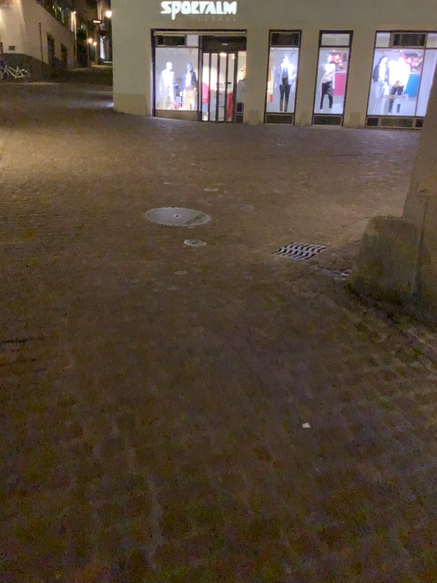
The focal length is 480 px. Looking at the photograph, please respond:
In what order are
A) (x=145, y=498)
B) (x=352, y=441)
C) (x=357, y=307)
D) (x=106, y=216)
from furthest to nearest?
1. (x=106, y=216)
2. (x=357, y=307)
3. (x=352, y=441)
4. (x=145, y=498)

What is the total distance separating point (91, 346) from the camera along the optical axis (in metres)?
2.51

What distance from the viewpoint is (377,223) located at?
3.37 metres

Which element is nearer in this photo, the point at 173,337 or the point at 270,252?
the point at 173,337

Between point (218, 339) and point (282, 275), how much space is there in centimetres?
113

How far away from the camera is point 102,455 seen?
179cm

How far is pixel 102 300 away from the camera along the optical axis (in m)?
3.02

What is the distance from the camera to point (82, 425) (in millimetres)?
1932

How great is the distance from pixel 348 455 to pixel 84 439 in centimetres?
104

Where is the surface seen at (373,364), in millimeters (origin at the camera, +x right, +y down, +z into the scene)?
(834, 425, 2576)

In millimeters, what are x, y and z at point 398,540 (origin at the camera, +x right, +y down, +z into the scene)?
(592, 833, 1574)

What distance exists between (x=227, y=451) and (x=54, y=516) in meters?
0.66

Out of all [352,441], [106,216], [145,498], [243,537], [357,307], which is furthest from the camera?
[106,216]

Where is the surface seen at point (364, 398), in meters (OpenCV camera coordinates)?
(0.69, 0.54, 2.28)

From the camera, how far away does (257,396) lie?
87.8 inches

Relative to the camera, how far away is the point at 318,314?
10.0 feet

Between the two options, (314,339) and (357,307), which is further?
(357,307)

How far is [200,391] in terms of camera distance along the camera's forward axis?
2223mm

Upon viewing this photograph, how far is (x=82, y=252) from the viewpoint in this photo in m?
3.81

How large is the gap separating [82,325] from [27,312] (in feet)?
1.24

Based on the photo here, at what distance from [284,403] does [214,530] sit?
77 cm

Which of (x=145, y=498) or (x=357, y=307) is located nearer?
(x=145, y=498)

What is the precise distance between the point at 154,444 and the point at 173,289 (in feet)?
4.98
